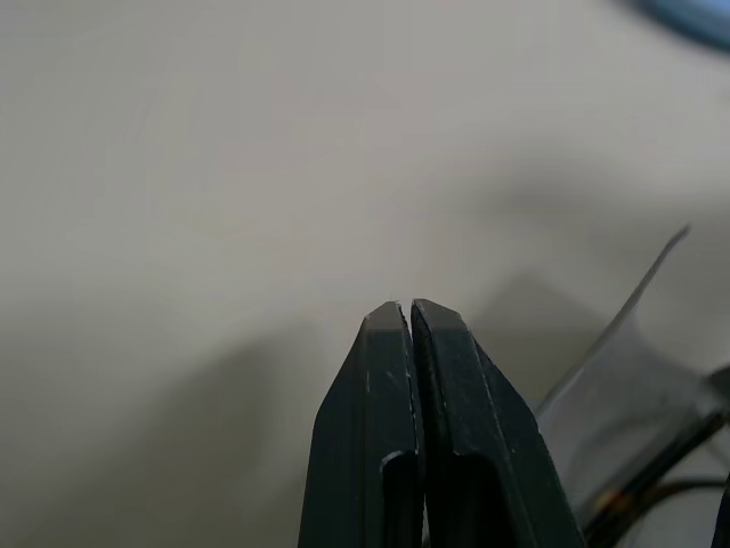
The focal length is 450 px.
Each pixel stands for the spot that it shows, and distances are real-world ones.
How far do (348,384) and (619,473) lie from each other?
99mm

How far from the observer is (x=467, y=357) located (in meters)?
0.070

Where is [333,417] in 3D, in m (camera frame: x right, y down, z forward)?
(-0.005, 0.020, 0.063)

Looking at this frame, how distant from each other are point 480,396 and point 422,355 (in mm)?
13

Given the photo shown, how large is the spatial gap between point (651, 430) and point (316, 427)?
0.118 m

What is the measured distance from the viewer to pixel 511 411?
64mm

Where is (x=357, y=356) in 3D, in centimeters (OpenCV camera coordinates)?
(-0.1, 1.3, 7.2)

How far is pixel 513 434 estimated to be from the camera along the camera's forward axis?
0.198 ft

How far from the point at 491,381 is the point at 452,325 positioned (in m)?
0.013

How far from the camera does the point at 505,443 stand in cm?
5.9

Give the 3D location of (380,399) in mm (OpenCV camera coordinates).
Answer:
(2, 17, 63)

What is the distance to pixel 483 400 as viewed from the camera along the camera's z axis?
63 mm

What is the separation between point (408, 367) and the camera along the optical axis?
0.231 ft

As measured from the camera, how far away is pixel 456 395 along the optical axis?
64 millimetres

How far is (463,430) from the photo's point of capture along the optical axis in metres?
0.059

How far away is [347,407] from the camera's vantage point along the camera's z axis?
0.065m

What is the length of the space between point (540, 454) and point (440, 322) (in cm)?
2.7
